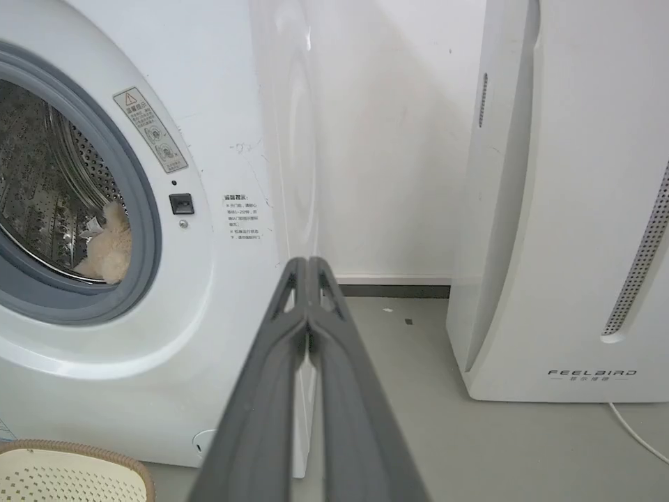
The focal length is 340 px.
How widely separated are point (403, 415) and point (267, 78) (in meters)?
0.623

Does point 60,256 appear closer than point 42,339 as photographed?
No

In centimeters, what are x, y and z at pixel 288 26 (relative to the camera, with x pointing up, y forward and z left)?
(27.2, 40.7, 5.5)

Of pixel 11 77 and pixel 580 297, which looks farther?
pixel 580 297

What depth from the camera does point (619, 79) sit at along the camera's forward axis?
0.395m

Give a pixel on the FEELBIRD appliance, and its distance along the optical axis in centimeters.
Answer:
[587,278], 51.2 centimeters

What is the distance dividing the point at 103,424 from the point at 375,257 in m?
0.695

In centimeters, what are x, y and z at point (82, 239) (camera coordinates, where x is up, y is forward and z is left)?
(2.0, 55.7, 43.9)

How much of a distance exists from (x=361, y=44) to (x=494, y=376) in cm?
69.0

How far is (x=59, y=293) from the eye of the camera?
0.461 m

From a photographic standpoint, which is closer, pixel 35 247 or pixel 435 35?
pixel 35 247

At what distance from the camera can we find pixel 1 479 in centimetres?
43.7

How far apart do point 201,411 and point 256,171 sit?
35.8 centimetres

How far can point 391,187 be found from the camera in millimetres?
847

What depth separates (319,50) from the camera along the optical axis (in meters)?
0.719

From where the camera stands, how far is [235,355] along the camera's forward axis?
40.7 centimetres

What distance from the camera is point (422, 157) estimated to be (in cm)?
80.9

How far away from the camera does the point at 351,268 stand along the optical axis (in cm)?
96.9
